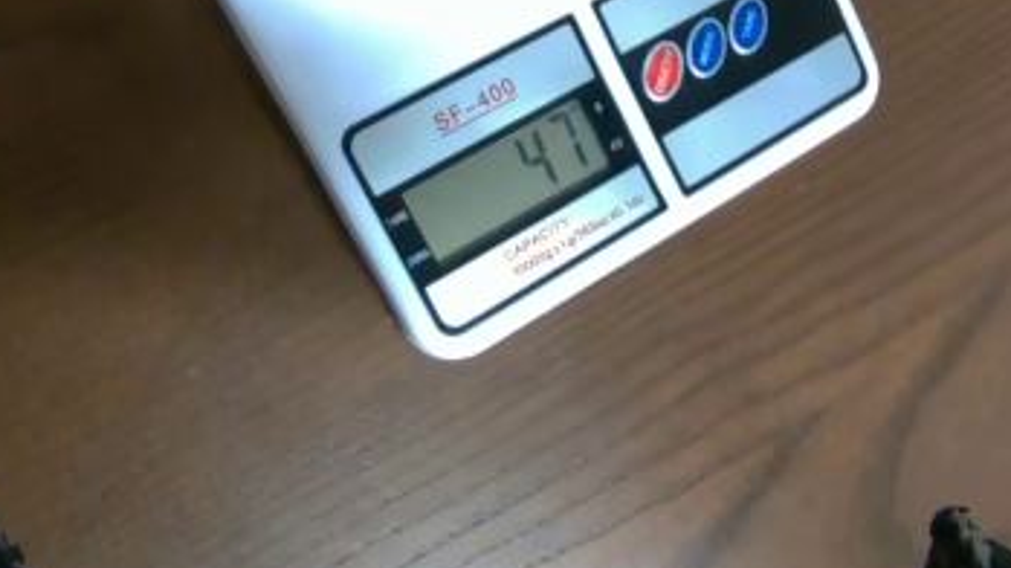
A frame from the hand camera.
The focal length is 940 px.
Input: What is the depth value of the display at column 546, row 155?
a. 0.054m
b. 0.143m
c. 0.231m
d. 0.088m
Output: c. 0.231m
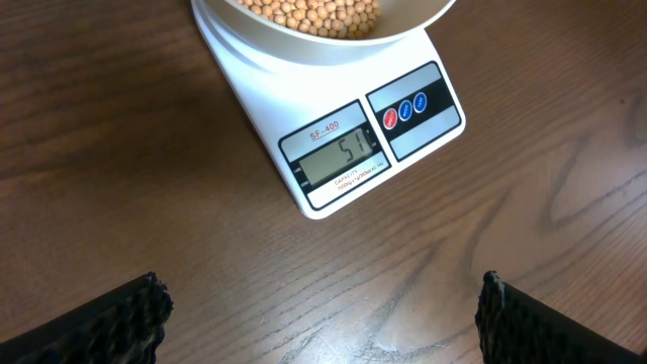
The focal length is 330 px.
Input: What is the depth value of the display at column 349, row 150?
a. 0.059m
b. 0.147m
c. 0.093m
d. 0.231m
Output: d. 0.231m
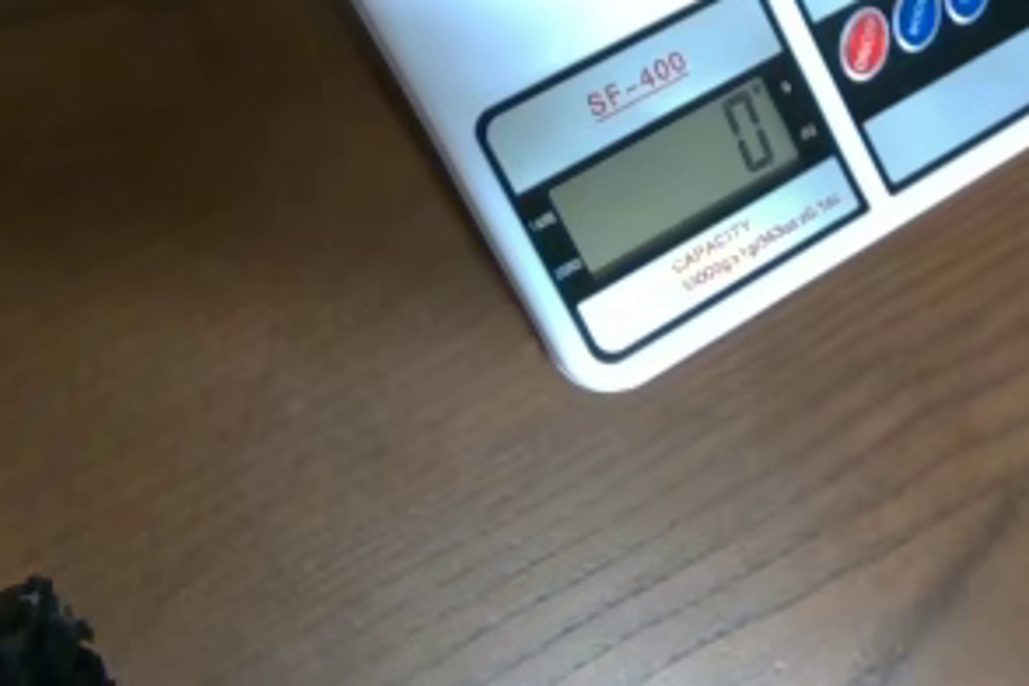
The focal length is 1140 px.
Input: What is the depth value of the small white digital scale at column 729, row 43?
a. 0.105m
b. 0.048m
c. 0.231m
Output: c. 0.231m
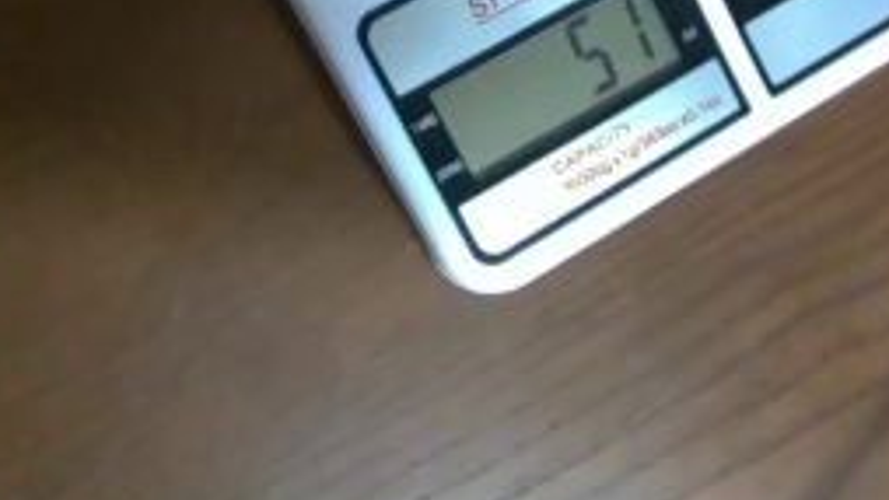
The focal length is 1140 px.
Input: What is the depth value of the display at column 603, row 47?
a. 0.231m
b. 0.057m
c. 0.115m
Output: a. 0.231m
